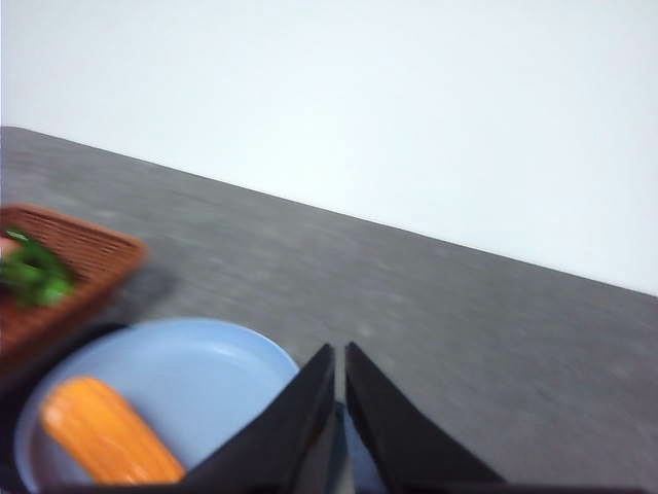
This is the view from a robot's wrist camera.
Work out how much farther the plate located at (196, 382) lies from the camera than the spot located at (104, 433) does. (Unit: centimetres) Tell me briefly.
It's 10.9 centimetres farther away.
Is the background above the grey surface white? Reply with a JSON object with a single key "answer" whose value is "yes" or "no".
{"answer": "yes"}
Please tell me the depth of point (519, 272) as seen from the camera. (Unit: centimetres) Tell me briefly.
It's about 68.0 centimetres away.
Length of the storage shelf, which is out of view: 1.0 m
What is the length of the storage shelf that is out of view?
1.0 m
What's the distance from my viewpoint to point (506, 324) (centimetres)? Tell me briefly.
I'd say 56.1 centimetres.
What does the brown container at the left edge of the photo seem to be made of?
It seems to be made of woven wicker or a similar woven material.
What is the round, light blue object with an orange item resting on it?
A plate
